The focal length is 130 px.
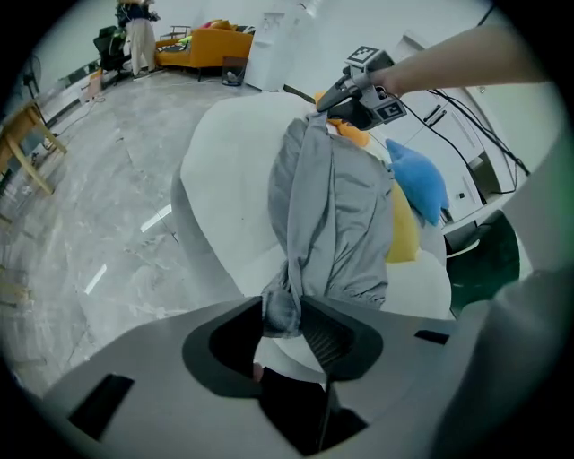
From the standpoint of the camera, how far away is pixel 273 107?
264mm

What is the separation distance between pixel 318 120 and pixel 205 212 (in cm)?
26.2

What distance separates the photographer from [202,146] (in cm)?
19.0

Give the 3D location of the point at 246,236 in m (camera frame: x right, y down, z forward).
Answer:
(-0.050, 0.007, 0.171)

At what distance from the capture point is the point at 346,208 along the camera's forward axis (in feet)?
0.522

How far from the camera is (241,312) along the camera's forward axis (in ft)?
0.223

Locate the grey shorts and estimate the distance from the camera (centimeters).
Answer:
(337, 215), 15.6 centimeters

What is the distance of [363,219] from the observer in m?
0.158

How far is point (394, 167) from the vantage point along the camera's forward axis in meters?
0.329

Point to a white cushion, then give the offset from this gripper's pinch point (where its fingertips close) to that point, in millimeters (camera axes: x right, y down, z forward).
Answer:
(224, 178), offset (-97, -132, 76)

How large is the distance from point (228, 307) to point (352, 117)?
39.3 cm

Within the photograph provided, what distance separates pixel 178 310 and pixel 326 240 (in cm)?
36.1

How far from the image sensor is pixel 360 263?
0.143m

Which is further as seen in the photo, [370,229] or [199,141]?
[199,141]

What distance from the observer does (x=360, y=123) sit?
0.753 feet

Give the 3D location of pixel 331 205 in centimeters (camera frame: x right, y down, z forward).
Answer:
(5.6, -3.0, 15.3)

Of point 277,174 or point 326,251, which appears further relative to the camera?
point 277,174

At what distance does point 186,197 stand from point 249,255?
0.126m
